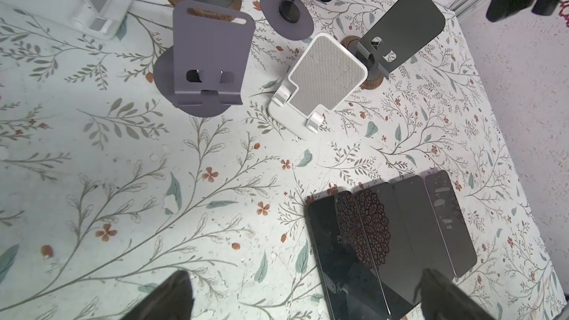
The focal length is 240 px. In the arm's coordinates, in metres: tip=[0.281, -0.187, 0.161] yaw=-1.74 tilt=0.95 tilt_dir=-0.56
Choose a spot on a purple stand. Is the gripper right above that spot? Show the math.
Purple stand: at (200, 67)
Spot straight below the gripper: (223, 266)
Error right in the picture: about -0.048 m
Error up in the picture: about 0.147 m
Picture right, in the arm's axes = (cos(yaw), sin(yaw)) = (cos(-1.74), sin(-1.74)) = (-0.168, -0.986)
Picture up, in the arm's axes = (-sin(yaw), cos(yaw)) = (0.986, -0.168)
Move = error right * picture right + error up * picture up = -0.048 * (-0.168, -0.986) + 0.147 * (0.986, -0.168) = (0.153, 0.023) m
Goal = tip + move = (0.281, -0.187) + (0.153, 0.023) = (0.434, -0.164) m
Length of the move = sqrt(0.153^2 + 0.023^2) = 0.155 m
Lined up (within 0.02 m)? 0.155 >= 0.02, so no
